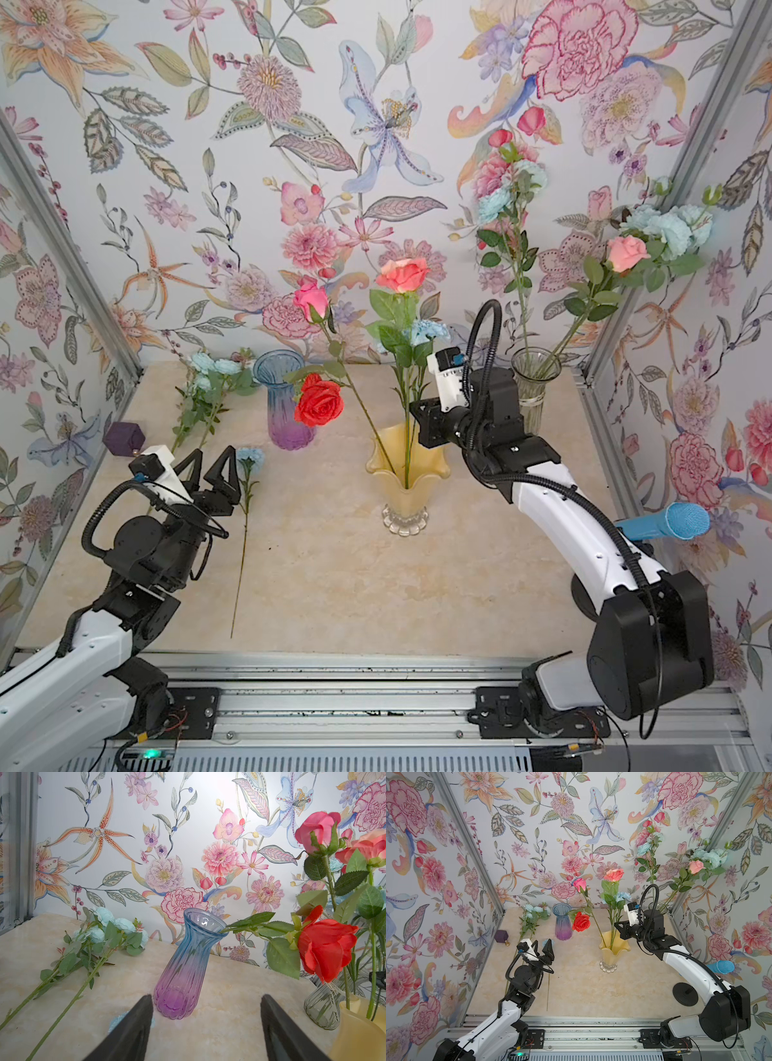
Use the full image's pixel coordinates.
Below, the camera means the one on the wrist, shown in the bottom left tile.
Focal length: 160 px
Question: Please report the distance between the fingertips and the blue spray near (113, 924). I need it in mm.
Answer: 412

